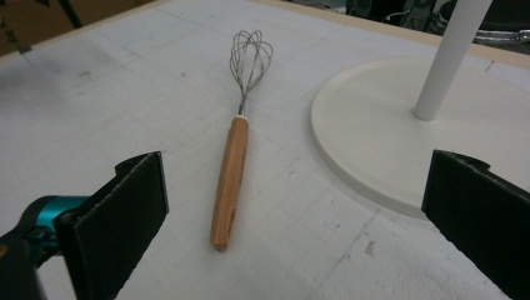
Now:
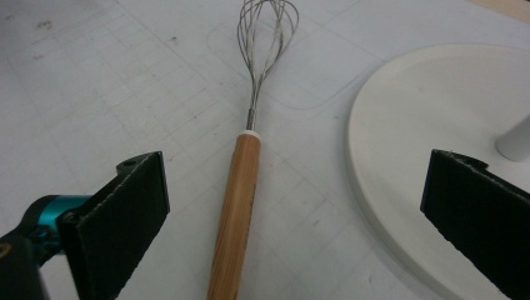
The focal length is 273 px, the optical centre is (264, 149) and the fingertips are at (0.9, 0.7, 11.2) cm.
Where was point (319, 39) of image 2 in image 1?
[289, 65]
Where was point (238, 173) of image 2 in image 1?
[233, 139]
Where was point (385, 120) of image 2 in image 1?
[337, 106]
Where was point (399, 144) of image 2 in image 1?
[347, 119]
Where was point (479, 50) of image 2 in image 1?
[401, 61]
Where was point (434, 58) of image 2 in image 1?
[370, 68]
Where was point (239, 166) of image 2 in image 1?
[233, 136]
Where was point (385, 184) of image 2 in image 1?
[339, 143]
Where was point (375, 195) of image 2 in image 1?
[332, 149]
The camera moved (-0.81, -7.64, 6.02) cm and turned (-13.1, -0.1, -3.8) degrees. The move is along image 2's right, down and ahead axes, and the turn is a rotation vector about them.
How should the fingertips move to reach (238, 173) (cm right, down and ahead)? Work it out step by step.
In image 1: (233, 139)
Lens distortion: small
With the camera's turn undone = (233, 139) rotated by (13.1, 0.1, 3.8) degrees = (235, 73)
Shift in y = 73 - 173 = -100 px
Pixels from centre = 73 - 149 = -76 px
Depth = (focal length · move down - pixels from centre · move ahead) / shift = (273 · (-7.64) - (-76) · 6.02) / (-100) = (-2085.72 - (-457.52)) / (-100) = -1628.2 / (-100) = 16.3 cm
Right of the camera = (x - centre x) · depth / focal length = (238 - 264) · 16.3 / 273 = -1.6 cm
Down from the camera = (y - centre y) · depth / focal length = (173 - 149) · 16.3 / 273 = 1.4 cm
Offset = (right, down, depth) - fingertips = (-1.6, 1.4, 16.3) - (0.9, 0.7, 11.2) = (-2.5, 0.7, 5.1) cm
Is that point where the fingertips would close? no
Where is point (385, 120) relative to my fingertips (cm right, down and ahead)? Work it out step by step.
In image 1: (337, 106)
Lens distortion: small
With the camera's turn undone = (337, 106) rotated by (13.1, 0.1, 3.8) degrees = (347, 44)
Shift in y = 44 - 120 = -76 px
Pixels from centre = 44 - 149 = -105 px
Depth = (focal length · move down - pixels from centre · move ahead) / shift = (273 · (-7.64) - (-105) · 6.02) / (-76) = (-2085.72 - (-632.1)) / (-76) = -1453.62 / (-76) = 19.1 cm
Right of the camera = (x - centre x) · depth / focal length = (385 - 264) · 19.1 / 273 = 8.5 cm
Down from the camera = (y - centre y) · depth / focal length = (120 - 149) · 19.1 / 273 = -2.0 cm
Offset = (right, down, depth) - fingertips = (8.5, -2.0, 19.1) - (0.9, 0.7, 11.2) = (7.6, -2.7, 7.9) cm
Is that point where the fingertips would close? no
